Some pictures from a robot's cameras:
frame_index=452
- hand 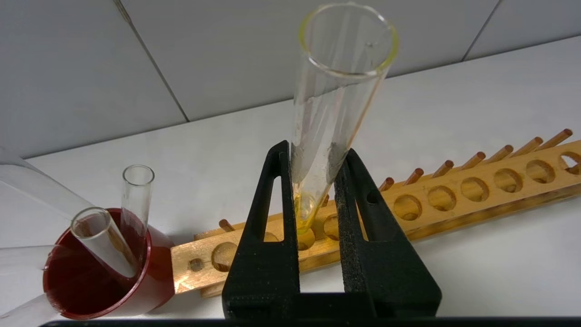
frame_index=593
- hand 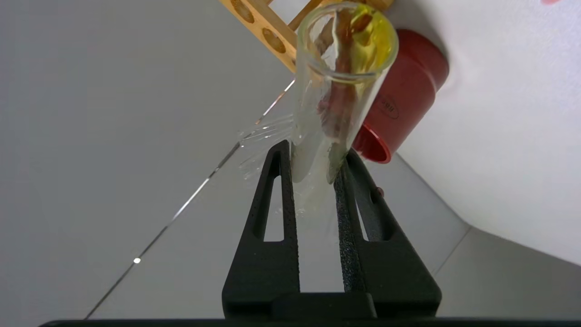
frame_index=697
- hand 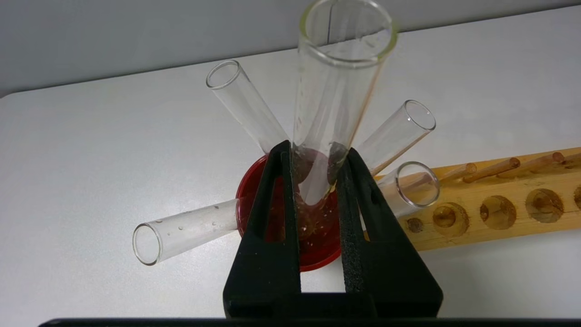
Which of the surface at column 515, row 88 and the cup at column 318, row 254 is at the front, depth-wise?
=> Going with the cup at column 318, row 254.
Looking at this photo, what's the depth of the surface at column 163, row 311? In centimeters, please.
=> I'd say 26.8 cm.
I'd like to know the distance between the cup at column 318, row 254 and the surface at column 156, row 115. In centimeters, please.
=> It's about 24.0 cm.
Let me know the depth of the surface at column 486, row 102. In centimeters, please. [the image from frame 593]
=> 24.4 cm from the camera.
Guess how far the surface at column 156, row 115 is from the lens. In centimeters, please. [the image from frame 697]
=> The depth is 32.1 cm.
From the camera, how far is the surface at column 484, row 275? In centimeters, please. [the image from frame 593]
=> Around 54.8 cm.
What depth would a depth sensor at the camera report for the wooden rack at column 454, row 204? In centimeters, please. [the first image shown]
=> Looks like 23.7 cm.
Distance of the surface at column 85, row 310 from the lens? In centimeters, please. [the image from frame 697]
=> Around 27.3 cm.
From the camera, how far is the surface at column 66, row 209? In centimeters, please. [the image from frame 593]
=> That's 38.2 cm.
